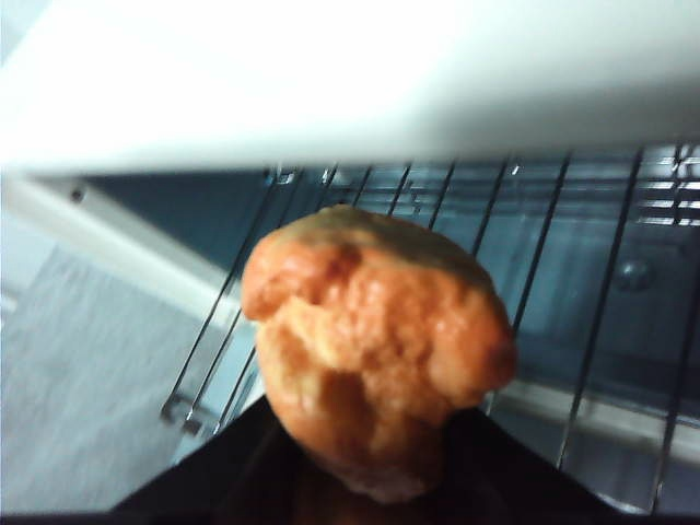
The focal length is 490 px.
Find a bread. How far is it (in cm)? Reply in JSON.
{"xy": [373, 329], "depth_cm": 7.8}
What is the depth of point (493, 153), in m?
0.078
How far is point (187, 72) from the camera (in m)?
0.104
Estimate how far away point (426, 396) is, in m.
0.080
